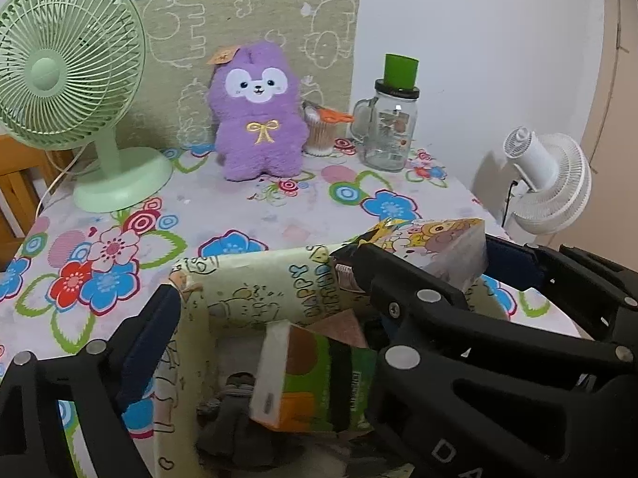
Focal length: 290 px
The purple plush toy @ (258, 117) less wide than 0.27 metres?
=> Yes.
Identify the one closer to the camera: the cartoon-print tissue pack @ (431, 244) or the green desk fan @ (63, 69). Reply in plain English.
=> The cartoon-print tissue pack sits closer.
Need to know the nearer one: the floral table @ (394, 205) or the paper-covered storage box @ (258, 286). Reply in plain English.
=> The paper-covered storage box, it seems.
